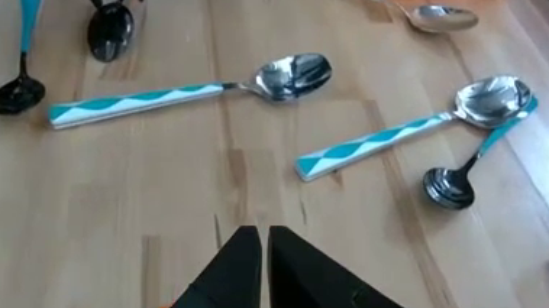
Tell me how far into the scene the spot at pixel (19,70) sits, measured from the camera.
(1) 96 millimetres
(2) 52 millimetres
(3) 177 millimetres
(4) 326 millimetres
4
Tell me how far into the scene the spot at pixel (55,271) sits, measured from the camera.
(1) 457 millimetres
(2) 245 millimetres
2
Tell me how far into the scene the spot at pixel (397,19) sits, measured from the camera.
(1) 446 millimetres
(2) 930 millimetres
1
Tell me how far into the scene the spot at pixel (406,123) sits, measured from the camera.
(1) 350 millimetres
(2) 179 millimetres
1
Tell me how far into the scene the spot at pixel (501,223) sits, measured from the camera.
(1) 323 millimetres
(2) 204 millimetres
1
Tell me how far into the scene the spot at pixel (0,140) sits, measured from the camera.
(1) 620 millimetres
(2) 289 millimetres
2
